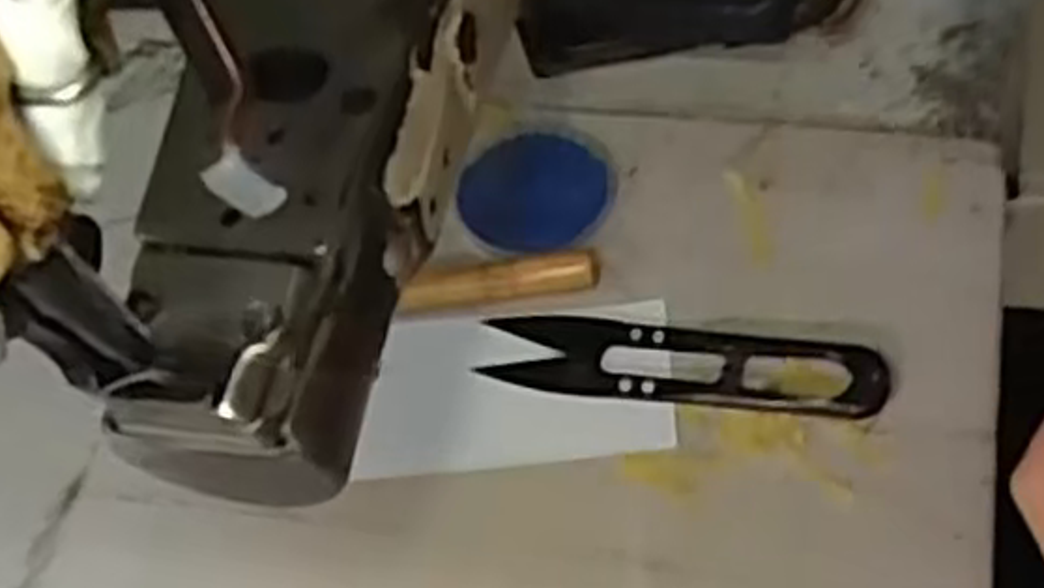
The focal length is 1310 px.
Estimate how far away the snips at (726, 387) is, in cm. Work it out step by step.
Opposite edges: (475, 366), (886, 403)
True size ≈ 12.1 cm
Apparent size = √((886 - 475)² + (403 - 366)²) = 413 px
Distance = focal length × true size / apparent size = 1310 × 12.1 / 413 = 38.4 cm
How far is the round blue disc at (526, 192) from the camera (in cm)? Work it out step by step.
Opposite edges: (456, 190), (615, 190)
True size ≈ 5.0 cm
Apparent size = 615 - 456 = 159 px
Distance = focal length × true size / apparent size = 1310 × 5.0 / 159 = 41.2 cm
